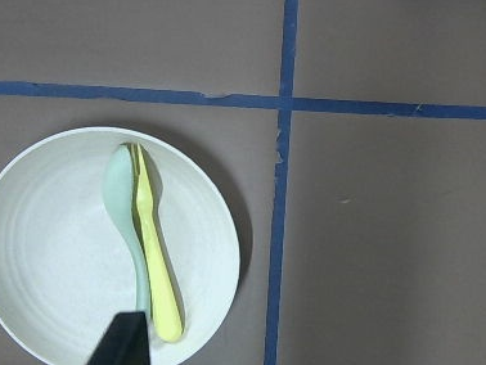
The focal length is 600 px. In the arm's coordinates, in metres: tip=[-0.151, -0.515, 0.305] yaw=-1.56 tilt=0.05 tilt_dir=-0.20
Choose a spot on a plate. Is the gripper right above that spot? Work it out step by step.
Plate: pixel (43, 258)
Spot straight below the gripper: (304, 169)
Gap right in the picture ≈ -0.209 m
Gap up in the picture ≈ -0.068 m
Picture right, in the arm's axes = (cos(yaw), sin(yaw)) = (cos(-1.56), sin(-1.56)) = (0.011, -1.000)
Picture up, in the arm's axes = (-sin(yaw), cos(yaw)) = (1.000, 0.011)
Move = gap right × picture right + gap up × picture up = -0.209 × (0.011, -1.000) + (-0.068) × (1.000, 0.011) = (-0.070, 0.208) m
New position = tip + move = (-0.151, -0.515) + (-0.070, 0.208) = (-0.221, -0.307) m
Length of the move = √((-0.070)² + 0.208²) = 0.219 m
Lined up (within 0.02 m)? 0.219 ≥ 0.02, so no
